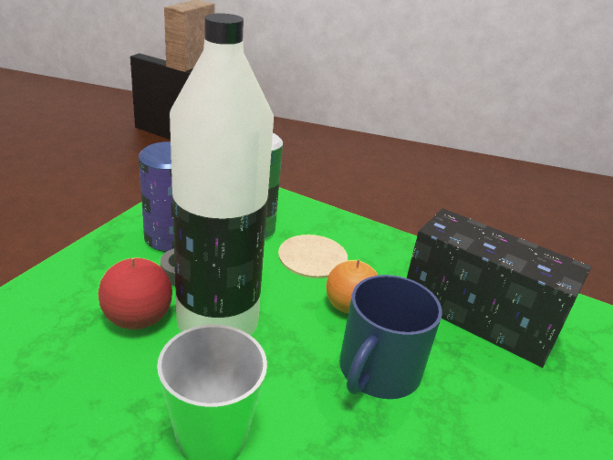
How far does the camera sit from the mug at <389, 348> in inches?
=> approx. 19.8 inches
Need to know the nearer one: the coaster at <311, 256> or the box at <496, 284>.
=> the box
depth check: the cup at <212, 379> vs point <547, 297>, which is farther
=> point <547, 297>
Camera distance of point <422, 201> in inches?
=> approx. 104.7 inches
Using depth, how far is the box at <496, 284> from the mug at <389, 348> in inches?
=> approx. 6.0 inches
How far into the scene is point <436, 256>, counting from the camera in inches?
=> approx. 24.1 inches
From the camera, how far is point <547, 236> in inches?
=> approx. 98.7 inches
